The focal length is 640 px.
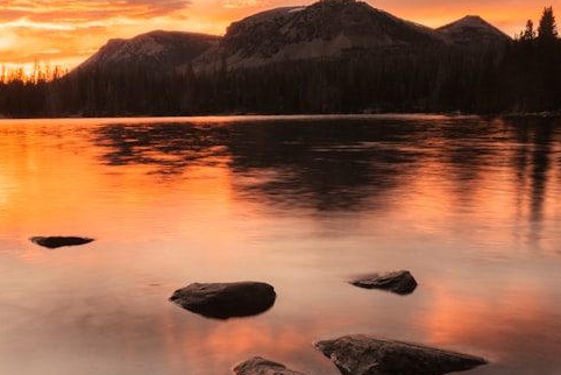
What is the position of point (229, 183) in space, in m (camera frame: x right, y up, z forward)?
(-2.81, 0.19, 34.92)

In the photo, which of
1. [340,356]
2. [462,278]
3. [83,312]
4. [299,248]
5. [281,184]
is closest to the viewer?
[340,356]

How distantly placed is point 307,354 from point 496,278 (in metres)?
7.07

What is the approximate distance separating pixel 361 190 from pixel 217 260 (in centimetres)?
1601

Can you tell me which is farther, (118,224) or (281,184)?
(281,184)

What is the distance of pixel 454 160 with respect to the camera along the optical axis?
159 ft

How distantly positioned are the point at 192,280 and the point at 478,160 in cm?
3737

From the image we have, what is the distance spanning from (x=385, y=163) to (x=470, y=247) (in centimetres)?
2694

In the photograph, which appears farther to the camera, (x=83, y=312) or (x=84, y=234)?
(x=84, y=234)

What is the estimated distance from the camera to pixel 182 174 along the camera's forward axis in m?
39.7

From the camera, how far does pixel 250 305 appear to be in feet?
41.1

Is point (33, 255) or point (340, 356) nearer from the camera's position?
point (340, 356)

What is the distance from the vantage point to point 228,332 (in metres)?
11.0

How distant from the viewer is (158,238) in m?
19.9

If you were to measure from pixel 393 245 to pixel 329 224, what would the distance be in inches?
144

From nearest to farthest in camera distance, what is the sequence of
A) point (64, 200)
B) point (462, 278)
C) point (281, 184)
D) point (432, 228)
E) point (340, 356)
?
1. point (340, 356)
2. point (462, 278)
3. point (432, 228)
4. point (64, 200)
5. point (281, 184)

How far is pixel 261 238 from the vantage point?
20.2 metres

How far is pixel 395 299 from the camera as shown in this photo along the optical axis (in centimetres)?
1348

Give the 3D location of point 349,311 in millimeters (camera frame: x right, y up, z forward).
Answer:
(1293, -2399, 12546)

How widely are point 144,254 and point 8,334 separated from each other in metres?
7.14

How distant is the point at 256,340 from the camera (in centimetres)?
1060

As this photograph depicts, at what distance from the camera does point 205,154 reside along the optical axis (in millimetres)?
55862

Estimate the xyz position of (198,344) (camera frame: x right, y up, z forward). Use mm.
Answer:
(-1350, -2574, 10327)
